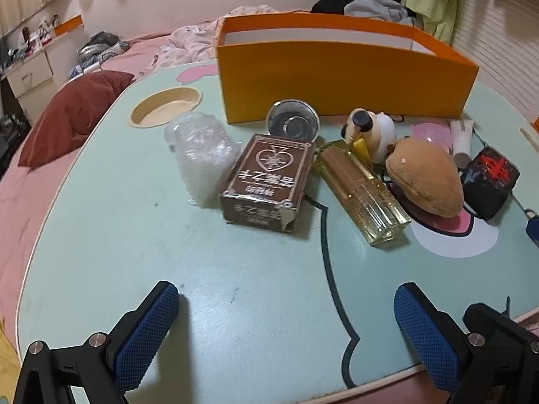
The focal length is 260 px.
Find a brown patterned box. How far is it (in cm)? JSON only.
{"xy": [264, 189], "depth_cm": 12.7}
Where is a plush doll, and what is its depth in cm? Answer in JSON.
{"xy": [423, 170], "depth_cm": 12.4}
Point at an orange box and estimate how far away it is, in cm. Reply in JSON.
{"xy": [335, 63], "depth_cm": 16.4}
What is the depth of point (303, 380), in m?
0.092
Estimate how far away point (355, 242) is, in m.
0.133
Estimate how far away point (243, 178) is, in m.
0.132
